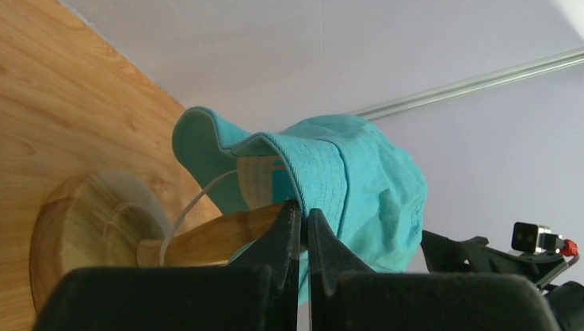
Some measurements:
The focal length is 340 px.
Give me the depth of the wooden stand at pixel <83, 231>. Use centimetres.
22.0 cm.
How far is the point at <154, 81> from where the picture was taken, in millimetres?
Roughly 467 mm from the viewpoint.
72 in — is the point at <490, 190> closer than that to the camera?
yes
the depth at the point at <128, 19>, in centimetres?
34.6 cm, roughly.
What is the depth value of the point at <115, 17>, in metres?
The depth is 0.339 m.
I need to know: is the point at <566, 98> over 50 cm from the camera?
yes
